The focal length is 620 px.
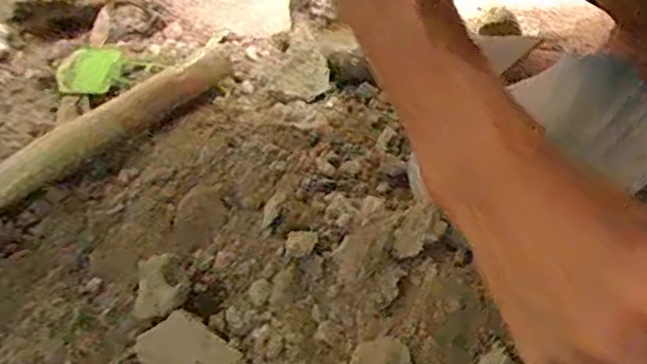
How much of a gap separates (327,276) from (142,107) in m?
0.215

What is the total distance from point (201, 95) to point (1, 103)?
6.01 inches

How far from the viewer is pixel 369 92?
528 millimetres

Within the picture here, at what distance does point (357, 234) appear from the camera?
37.5 centimetres

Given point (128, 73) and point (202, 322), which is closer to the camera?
point (202, 322)

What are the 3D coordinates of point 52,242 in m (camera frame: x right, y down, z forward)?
(-0.170, 0.040, 0.424)

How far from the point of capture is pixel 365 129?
48.4cm

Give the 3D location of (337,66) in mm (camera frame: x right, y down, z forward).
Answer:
(13, -95, 529)

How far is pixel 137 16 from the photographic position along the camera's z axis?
0.645m

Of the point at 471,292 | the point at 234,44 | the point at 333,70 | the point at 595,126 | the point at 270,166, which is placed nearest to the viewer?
the point at 471,292

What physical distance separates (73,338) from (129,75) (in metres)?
0.243

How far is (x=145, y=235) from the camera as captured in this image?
16.31 inches

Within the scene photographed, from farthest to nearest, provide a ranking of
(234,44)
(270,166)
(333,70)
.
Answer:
(234,44), (333,70), (270,166)

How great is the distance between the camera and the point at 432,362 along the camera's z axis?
0.327 m

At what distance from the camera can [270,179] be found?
1.381ft

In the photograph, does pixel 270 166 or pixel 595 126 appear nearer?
pixel 595 126

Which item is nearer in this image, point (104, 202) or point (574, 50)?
point (104, 202)

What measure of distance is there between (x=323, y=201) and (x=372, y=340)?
0.100 m

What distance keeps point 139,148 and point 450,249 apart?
24.4 centimetres

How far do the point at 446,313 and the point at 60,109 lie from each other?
1.131 ft

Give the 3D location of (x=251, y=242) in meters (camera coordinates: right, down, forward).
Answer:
(-0.043, 0.038, 0.392)

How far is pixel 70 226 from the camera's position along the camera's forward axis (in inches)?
17.10

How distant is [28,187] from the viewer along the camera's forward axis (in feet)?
1.427
